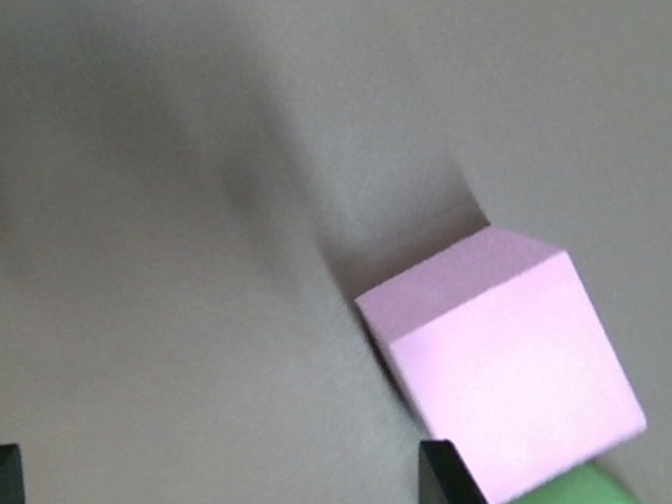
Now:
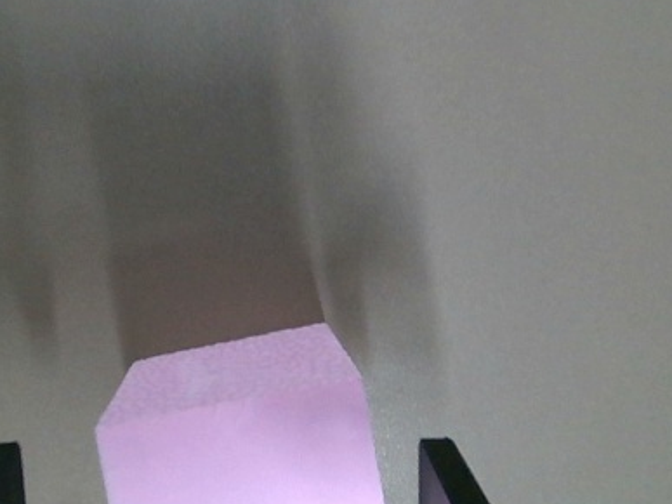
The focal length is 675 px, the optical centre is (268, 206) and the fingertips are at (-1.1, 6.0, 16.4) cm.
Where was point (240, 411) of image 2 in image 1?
[487, 301]
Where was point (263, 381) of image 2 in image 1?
[488, 277]
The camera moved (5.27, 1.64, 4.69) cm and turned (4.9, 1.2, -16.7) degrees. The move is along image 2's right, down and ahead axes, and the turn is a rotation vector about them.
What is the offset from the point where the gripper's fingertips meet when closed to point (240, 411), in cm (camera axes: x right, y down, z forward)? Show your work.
In image 1: (487, 301)
Lens distortion: small
Corrected for the turn = (487, 301) rotated by (-4.9, -1.2, 16.7) degrees = (430, 417)
Shift in x = 430 - 240 = 190 px
Pixels from centre = 430 - 268 = 162 px
Depth = (focal length × move right - pixels from centre × move ahead) / shift = (675 × 5.27 - 162 × 4.69) / 190 = (3557.25 - 759.78) / 190 = 2797.47 / 190 = 14.7 cm
Right of the camera = (x - centre x) × depth / focal length = (240 - 268) × 14.7 / 675 = -0.6 cm
Down from the camera = (y - centre y) × depth / focal length = (411 - 206) × 14.7 / 675 = 4.5 cm
Offset = (right, down, depth) - fingertips = (-0.6, 4.5, 14.7) - (-1.1, 6.0, 16.4) = (0.5, -1.5, -1.7) cm
Would the fingertips close on that exact spot? maybe
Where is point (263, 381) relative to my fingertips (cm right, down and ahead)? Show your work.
In image 1: (488, 277)
Lens distortion: small
Corrected for the turn = (488, 277) rotated by (-4.9, -1.2, 16.7) degrees = (438, 394)
Shift in x = 438 - 263 = 175 px
Pixels from centre = 438 - 268 = 170 px
Depth = (focal length × move right - pixels from centre × move ahead) / shift = (675 × 5.27 - 170 × 4.69) / 175 = (3557.25 - 797.3) / 175 = 2759.95 / 175 = 15.8 cm
Right of the camera = (x - centre x) × depth / focal length = (263 - 268) × 15.8 / 675 = -0.1 cm
Down from the camera = (y - centre y) × depth / focal length = (381 - 206) × 15.8 / 675 = 4.1 cm
Offset = (right, down, depth) - fingertips = (-0.1, 4.1, 15.8) - (-1.1, 6.0, 16.4) = (1.0, -1.9, -0.6) cm
Would the fingertips close on that exact spot? no
